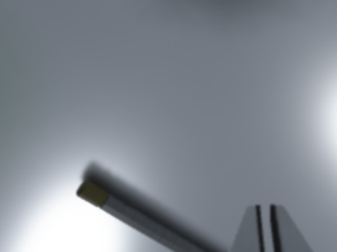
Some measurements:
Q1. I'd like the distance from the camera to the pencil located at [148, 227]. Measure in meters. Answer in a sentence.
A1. In this image, the depth of the pencil located at [148, 227] is roughly 0.193 m.

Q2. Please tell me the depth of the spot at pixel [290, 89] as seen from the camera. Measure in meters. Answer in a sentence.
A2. The spot at pixel [290, 89] is at a depth of 0.151 m.

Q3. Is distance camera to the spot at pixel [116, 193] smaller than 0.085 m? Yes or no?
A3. no

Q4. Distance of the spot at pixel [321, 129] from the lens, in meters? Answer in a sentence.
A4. The camera sees the spot at pixel [321, 129] at a depth of 0.160 m.

